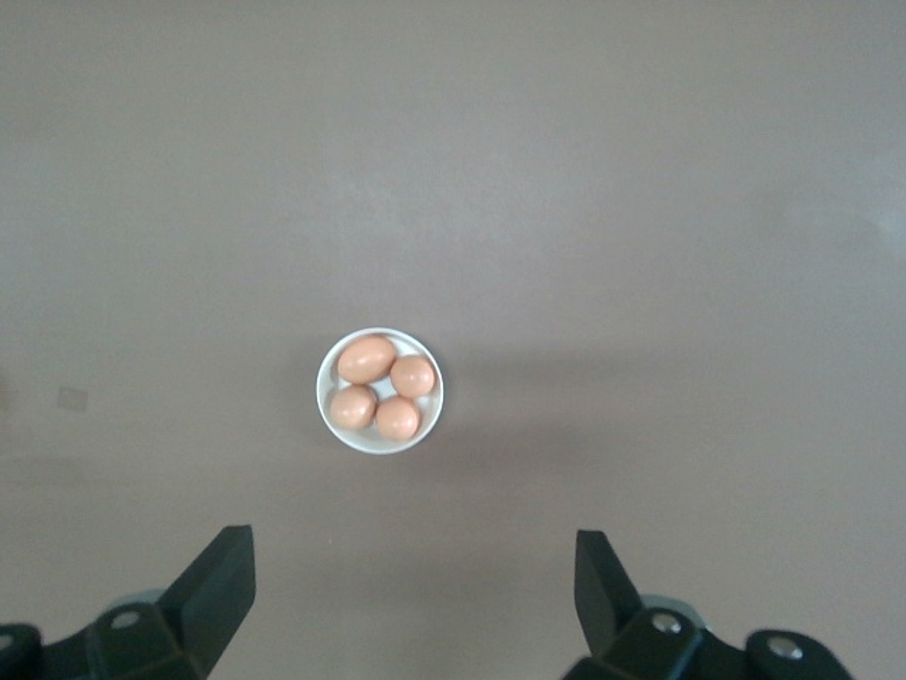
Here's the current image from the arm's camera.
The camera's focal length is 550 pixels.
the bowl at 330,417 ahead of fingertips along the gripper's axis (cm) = 35.4
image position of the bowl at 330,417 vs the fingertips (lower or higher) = higher
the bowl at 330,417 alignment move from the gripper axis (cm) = left: 10.6; down: 5.3
